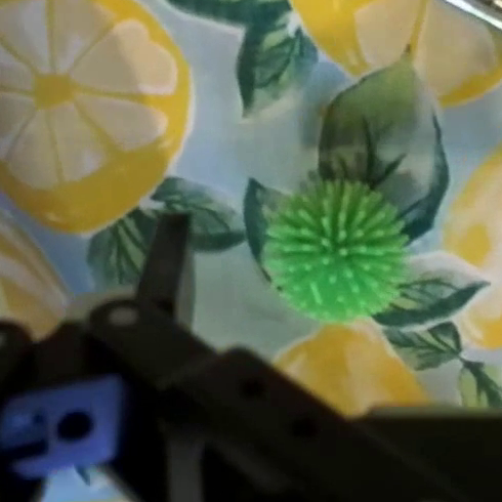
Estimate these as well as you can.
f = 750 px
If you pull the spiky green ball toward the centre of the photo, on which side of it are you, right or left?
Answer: left
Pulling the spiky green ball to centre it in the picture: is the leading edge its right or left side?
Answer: left
